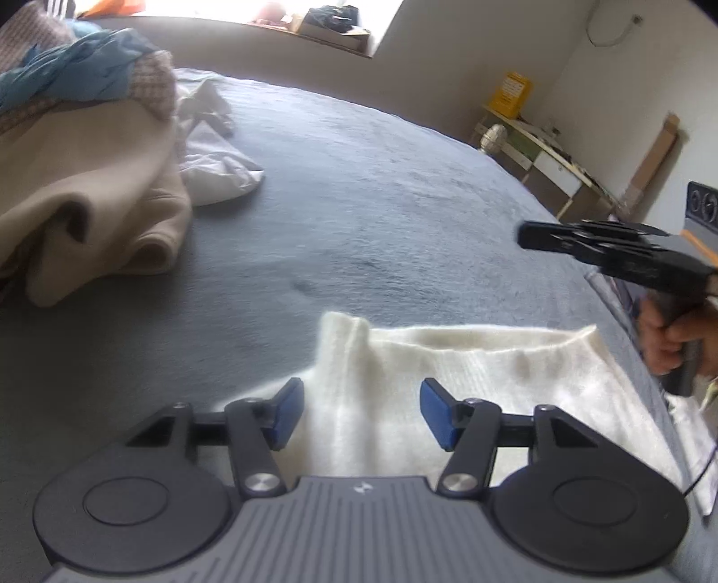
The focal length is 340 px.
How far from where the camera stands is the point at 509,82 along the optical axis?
1432 millimetres

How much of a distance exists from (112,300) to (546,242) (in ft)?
0.96

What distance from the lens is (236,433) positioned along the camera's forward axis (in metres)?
0.08

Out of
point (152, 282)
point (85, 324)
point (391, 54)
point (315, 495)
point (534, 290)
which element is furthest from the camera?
point (391, 54)

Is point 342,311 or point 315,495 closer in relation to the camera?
point 315,495

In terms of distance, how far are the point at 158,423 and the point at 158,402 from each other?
96 millimetres

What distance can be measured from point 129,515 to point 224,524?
0.78 inches

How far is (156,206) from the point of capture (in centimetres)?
21.3

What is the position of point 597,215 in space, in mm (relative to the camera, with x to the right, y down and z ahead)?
(1284, -512, 1437)

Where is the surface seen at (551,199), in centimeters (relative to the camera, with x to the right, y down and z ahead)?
(92.7, -53.8, 138.1)

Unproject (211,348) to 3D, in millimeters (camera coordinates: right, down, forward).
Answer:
(-94, 24, 196)

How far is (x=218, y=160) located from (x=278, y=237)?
0.433 feet

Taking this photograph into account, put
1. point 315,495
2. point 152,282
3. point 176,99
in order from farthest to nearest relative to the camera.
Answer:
point 176,99, point 152,282, point 315,495

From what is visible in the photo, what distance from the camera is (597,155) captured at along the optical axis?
146.2 centimetres

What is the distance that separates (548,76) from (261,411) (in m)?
2.44

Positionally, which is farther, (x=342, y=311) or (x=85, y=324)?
(x=342, y=311)

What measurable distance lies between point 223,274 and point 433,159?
606 mm

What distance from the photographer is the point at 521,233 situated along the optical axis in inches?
8.26

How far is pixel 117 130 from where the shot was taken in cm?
20.4

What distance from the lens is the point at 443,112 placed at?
1.60 meters

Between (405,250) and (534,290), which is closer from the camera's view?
(405,250)

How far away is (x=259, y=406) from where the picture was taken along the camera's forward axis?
10.0cm

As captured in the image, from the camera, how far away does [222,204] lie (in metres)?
0.29
